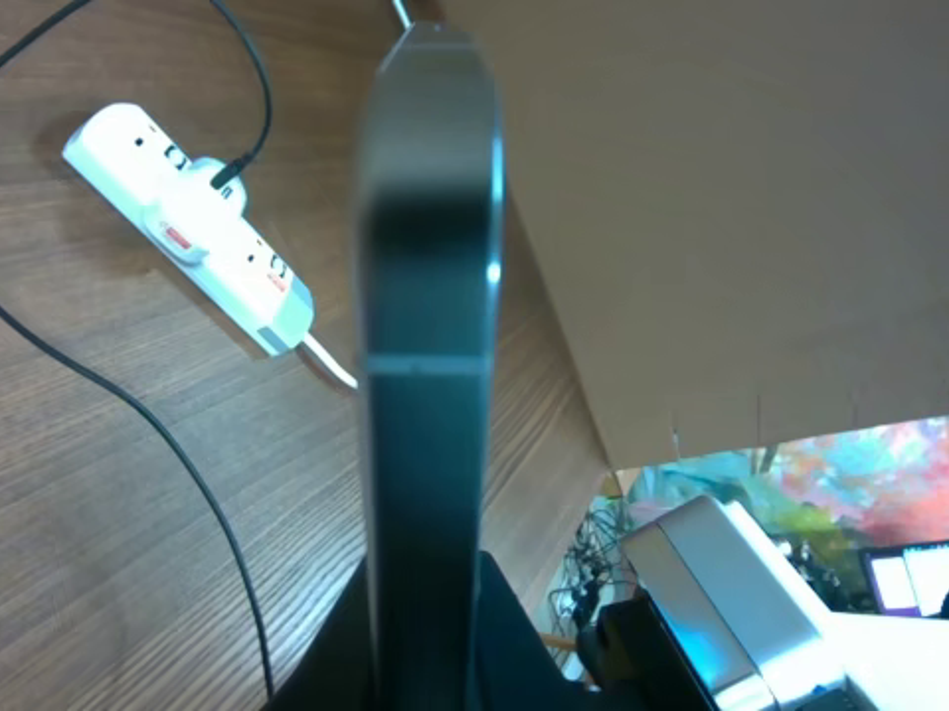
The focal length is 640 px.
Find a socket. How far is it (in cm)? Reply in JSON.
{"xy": [190, 218], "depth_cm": 41.1}
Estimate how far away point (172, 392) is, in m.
0.432
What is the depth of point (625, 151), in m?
0.817
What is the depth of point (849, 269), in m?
0.743
